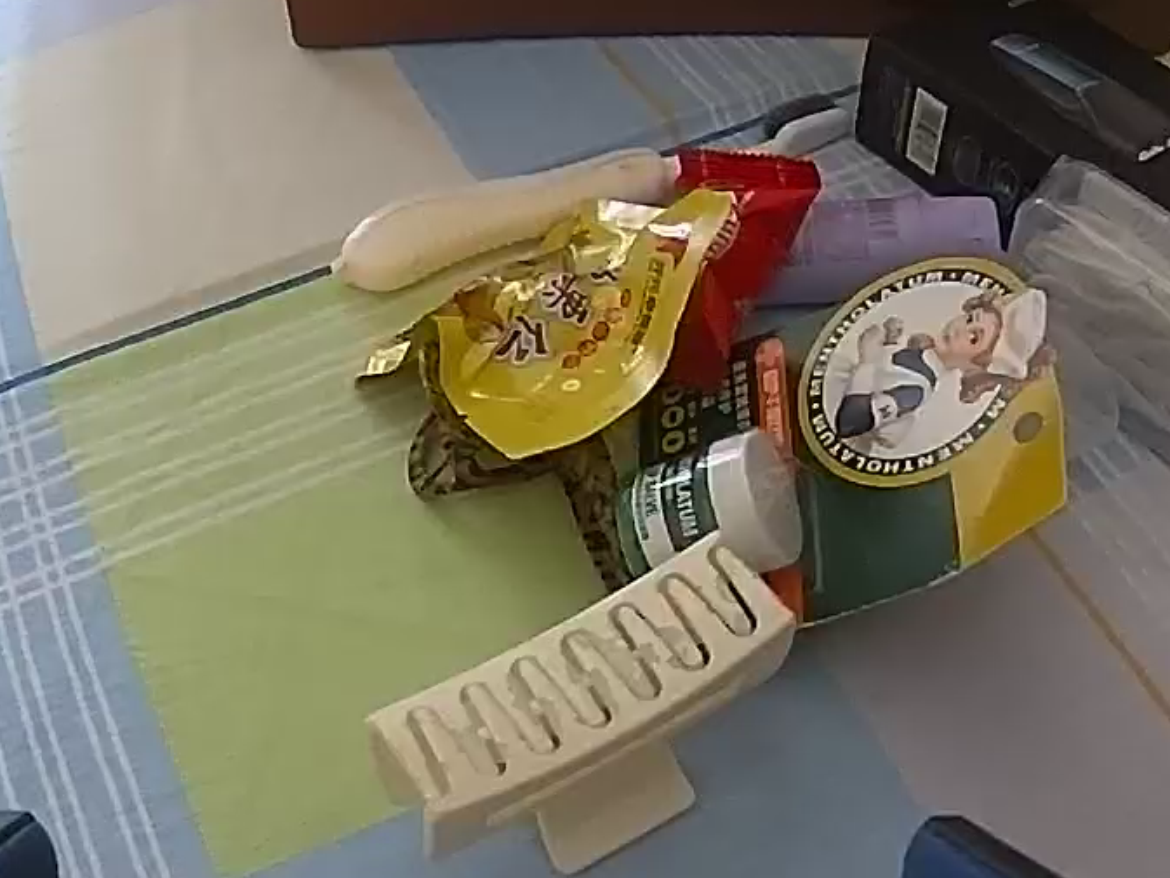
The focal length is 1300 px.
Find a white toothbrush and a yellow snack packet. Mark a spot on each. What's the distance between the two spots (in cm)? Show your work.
White toothbrush: pixel (508, 212), depth ≈ 38.8 cm
Yellow snack packet: pixel (571, 325), depth ≈ 31.3 cm
Difference in the image plane ≈ 4.8 cm
Depth difference = 38.8 - 31.3 = 7.5 cm
Straight-line distance = √(difference in the image plane² + depth difference²) = √(4.8² + 7.5²) = 8.9 cm
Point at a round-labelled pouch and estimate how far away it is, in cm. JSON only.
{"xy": [934, 395], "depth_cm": 28.8}
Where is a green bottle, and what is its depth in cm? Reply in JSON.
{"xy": [708, 508], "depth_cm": 27.9}
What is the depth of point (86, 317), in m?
0.383
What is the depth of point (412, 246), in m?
0.381
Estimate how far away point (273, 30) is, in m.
0.463
